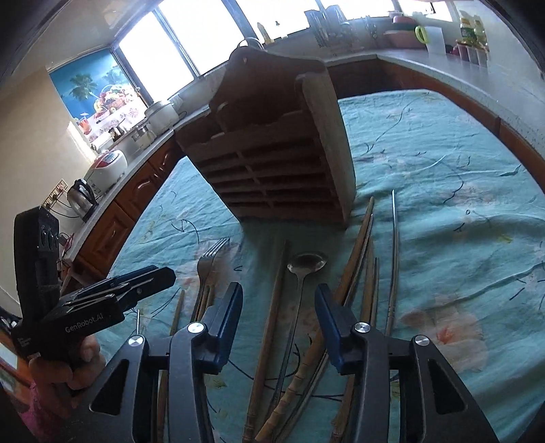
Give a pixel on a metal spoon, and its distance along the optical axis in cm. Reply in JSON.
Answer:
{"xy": [305, 264], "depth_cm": 18.7}

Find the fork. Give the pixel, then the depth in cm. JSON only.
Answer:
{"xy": [209, 259], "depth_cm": 24.2}

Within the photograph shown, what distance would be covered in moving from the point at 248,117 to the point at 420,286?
191 millimetres

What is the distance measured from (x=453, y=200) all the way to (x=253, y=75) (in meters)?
0.230

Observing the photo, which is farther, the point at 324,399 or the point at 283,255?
the point at 283,255

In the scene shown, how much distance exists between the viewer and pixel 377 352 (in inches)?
2.38

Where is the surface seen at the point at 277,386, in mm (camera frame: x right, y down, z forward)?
(0, 113, 126)

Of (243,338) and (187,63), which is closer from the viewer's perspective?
(243,338)

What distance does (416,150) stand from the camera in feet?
0.710

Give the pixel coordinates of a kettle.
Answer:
[80,198]

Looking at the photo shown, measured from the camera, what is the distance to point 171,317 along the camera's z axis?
209 mm

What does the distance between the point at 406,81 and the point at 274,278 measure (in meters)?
0.879

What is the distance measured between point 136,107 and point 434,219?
2.557 metres

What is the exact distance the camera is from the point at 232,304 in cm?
10.1

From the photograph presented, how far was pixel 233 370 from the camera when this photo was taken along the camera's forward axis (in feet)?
0.478

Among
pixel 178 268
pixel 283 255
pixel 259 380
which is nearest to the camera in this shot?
pixel 259 380

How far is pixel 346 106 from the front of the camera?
0.382 metres

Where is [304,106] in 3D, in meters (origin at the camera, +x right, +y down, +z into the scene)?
(0.017, -0.080, 0.113)

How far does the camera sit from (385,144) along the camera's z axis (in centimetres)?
24.8

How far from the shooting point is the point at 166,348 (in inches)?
2.63
